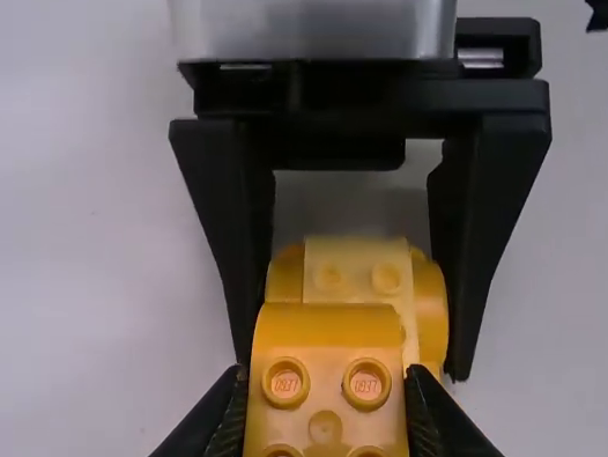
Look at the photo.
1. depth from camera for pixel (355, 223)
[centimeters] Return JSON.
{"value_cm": 18.4}
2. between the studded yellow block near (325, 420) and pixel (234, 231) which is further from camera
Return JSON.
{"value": "pixel (234, 231)"}
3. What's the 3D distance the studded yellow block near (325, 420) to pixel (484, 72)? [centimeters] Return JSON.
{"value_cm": 9.6}
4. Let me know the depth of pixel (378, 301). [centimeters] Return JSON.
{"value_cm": 12.1}
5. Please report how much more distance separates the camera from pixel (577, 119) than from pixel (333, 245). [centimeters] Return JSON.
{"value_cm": 8.1}
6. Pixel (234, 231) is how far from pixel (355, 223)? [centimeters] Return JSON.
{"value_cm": 7.2}
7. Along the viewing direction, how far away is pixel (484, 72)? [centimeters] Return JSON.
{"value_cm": 11.9}
